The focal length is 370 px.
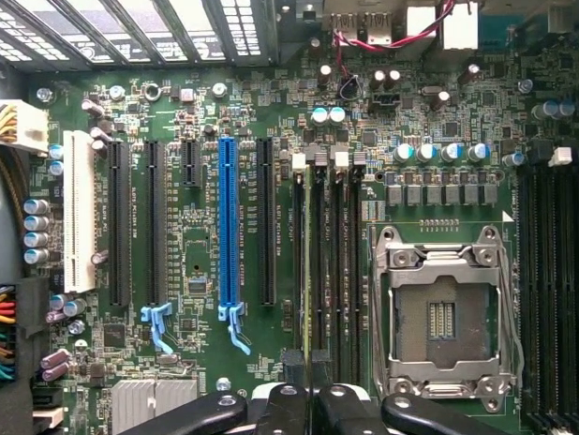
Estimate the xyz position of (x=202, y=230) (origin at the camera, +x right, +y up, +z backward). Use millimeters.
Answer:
(-48, -7, -206)

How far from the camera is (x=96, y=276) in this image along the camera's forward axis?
20.5 cm

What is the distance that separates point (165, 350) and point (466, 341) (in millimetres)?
161

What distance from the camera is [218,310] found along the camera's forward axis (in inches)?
7.61

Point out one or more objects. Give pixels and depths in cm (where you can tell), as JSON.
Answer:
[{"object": "processor socket", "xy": [442, 316], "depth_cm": 20.2}, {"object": "ram", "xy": [307, 273]}]

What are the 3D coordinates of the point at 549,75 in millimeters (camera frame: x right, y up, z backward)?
(146, 80, -206)

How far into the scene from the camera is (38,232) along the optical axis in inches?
7.95

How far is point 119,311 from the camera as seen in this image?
0.676 feet

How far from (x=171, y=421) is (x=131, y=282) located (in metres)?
0.142

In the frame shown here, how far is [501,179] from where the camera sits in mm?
205

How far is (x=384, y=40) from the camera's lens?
191 millimetres

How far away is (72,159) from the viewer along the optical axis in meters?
0.195

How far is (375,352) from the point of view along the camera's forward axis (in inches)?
7.93

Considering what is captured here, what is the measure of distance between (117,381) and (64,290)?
5.9 centimetres

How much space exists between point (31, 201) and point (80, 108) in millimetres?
58
